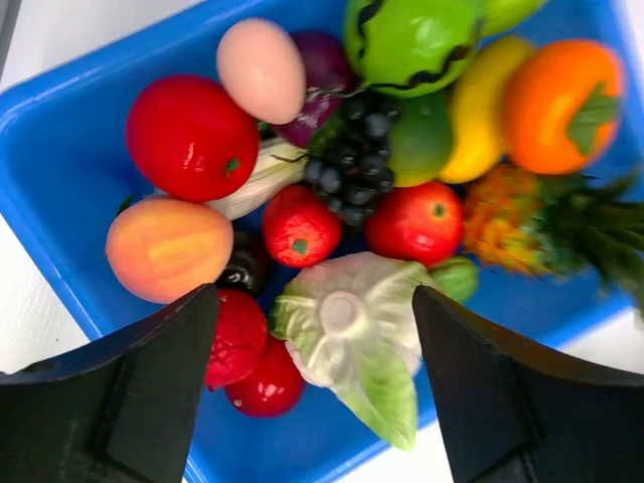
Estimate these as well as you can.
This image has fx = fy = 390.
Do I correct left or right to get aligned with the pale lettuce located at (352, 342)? right
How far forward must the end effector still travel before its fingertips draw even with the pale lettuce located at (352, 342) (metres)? 0.040m
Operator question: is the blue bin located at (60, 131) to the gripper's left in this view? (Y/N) Y
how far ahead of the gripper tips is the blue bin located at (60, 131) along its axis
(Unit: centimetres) 11.7cm
